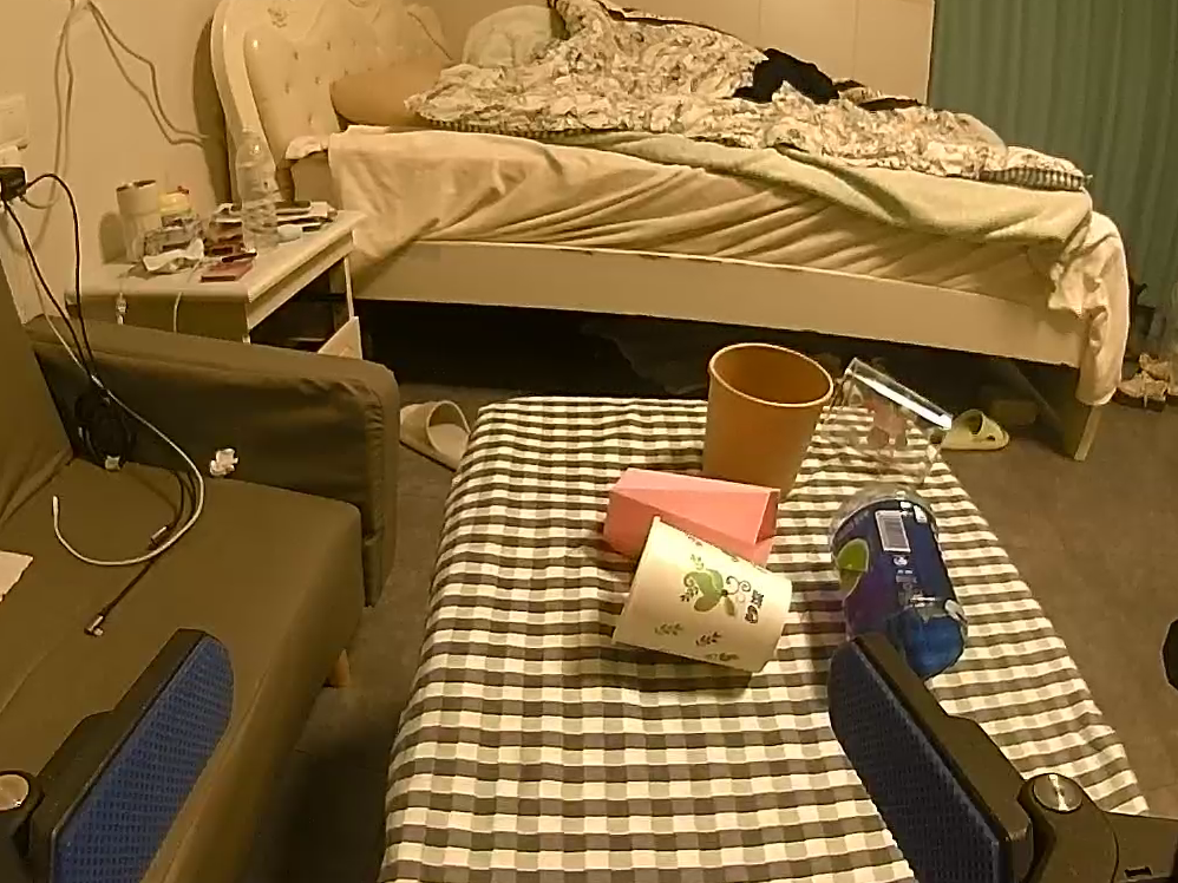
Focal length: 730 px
Query: If the arm swaps the places of the white cup near x=695, y=601 and the blue bottle near x=885, y=548, which way does the blue bottle near x=885, y=548 travel in the image, left or right?
Result: Left.
Query: A speaker who always confuses left and right asks for 'the right one' of the blue bottle near x=885, y=548 and the white cup near x=695, y=601 in this picture. Which do they actually want, the blue bottle near x=885, y=548 or the white cup near x=695, y=601?
Result: The white cup.
